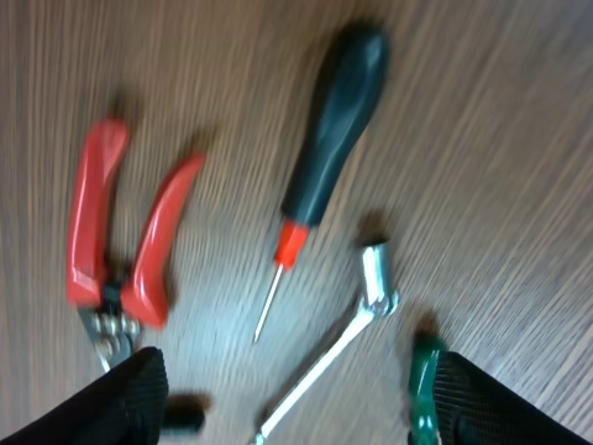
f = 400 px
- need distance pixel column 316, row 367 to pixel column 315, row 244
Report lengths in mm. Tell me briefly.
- Pixel column 316, row 367 and pixel column 315, row 244 are 71mm apart.
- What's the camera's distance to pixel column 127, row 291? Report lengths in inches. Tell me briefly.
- Measured from the camera, pixel column 127, row 291 is 7.6in away.
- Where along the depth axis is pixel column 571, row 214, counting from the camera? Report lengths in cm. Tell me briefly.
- From where the picture was taken, pixel column 571, row 214 is about 15.9cm away.
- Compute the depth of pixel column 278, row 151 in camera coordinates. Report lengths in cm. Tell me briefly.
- The range from the camera to pixel column 278, row 151 is 16.8cm.
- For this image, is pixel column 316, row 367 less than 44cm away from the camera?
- Yes.
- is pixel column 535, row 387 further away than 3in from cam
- Yes.
